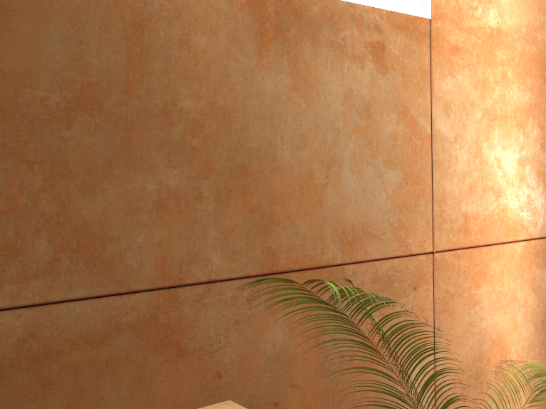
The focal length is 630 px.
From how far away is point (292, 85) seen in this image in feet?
5.25

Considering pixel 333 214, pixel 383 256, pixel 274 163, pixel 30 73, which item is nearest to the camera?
pixel 30 73

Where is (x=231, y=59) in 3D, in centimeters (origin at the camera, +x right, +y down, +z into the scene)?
(-10, -34, 149)

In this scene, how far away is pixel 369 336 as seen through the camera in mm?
1783

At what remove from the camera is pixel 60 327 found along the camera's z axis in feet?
4.16

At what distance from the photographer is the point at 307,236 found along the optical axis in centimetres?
164

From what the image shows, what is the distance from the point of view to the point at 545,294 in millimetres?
2322

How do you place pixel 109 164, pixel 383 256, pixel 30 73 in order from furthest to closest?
pixel 383 256 → pixel 109 164 → pixel 30 73

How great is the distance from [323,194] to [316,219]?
70 mm

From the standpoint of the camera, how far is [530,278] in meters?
2.26

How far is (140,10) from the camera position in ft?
4.43

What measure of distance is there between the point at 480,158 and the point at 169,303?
119 cm

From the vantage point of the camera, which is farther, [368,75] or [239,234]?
[368,75]

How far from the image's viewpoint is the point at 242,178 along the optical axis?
152cm

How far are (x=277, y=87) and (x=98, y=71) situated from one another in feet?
1.51

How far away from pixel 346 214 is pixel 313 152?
0.20 m

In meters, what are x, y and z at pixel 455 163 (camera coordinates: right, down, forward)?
(0.58, -0.13, 1.99)

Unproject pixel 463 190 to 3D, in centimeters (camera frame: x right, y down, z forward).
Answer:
(61, -4, 202)

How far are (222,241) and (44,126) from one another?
476mm

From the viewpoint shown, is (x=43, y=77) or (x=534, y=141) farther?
(x=534, y=141)

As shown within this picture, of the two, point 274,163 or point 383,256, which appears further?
point 383,256

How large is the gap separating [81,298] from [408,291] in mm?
986

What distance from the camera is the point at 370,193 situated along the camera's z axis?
1772 mm
